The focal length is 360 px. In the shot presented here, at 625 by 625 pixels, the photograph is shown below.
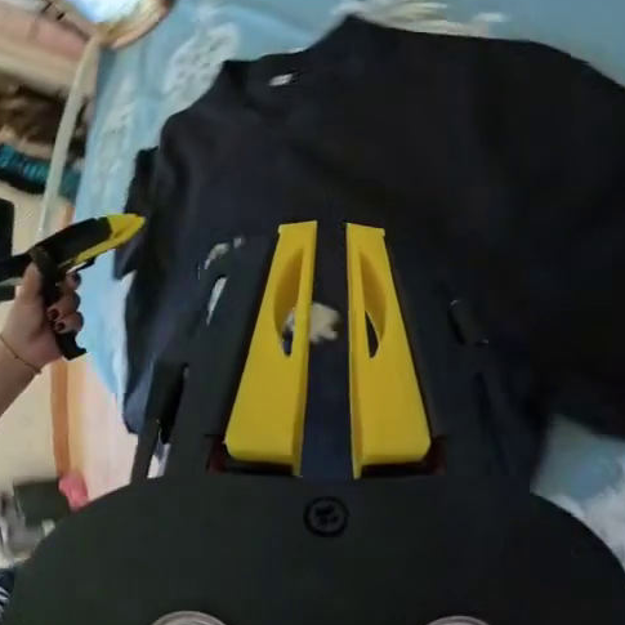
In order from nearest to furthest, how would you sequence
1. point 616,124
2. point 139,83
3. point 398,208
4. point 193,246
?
point 616,124
point 398,208
point 193,246
point 139,83

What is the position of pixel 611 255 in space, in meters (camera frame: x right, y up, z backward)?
(0.182, 0.026, -0.172)

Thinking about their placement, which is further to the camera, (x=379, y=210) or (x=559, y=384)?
(x=379, y=210)

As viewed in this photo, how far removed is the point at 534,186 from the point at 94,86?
4.025 ft

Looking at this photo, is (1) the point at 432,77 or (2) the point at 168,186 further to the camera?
(2) the point at 168,186

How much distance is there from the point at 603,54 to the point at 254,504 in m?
0.308

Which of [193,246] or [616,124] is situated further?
[193,246]

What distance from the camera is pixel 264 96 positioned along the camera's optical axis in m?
0.360

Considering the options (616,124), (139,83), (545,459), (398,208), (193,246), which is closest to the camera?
(616,124)

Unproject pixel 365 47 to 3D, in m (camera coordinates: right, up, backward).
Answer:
(0.047, 0.238, -0.264)

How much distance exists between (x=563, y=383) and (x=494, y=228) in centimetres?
11.2

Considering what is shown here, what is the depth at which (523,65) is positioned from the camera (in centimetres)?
18.4

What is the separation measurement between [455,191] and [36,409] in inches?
176.59

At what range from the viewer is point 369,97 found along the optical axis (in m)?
0.270

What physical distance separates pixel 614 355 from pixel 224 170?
1.413 ft

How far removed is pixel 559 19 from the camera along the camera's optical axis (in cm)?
16.8

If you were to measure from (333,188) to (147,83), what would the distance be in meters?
0.636

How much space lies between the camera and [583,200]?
17.8 cm

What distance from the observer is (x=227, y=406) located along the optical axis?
7.1 centimetres

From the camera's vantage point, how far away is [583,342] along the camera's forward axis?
0.187 meters

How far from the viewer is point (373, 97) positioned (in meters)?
0.267

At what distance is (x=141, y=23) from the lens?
2.153 feet

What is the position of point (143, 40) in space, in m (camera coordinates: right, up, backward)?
(-0.447, 0.664, -0.681)
